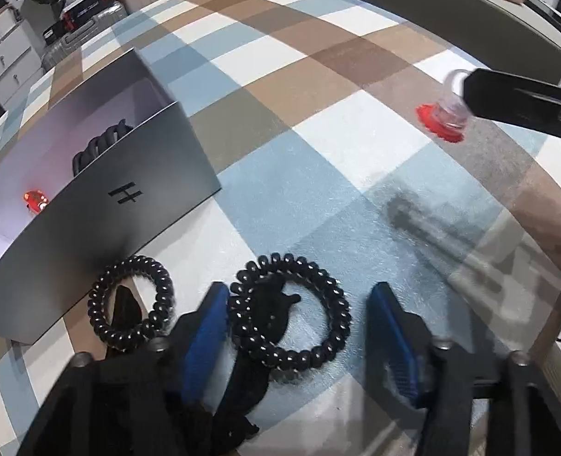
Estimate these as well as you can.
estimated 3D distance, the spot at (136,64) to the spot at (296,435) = 22.6 centimeters
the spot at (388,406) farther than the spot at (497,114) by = 2.6 centimeters
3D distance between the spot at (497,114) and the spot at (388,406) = 12.5 centimeters
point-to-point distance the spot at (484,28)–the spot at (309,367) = 38.3 centimeters
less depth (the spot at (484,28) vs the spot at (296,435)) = the spot at (296,435)
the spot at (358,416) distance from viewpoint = 9.9 centimeters
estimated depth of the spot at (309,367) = 10.2 centimeters
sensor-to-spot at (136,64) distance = 14.7 centimeters
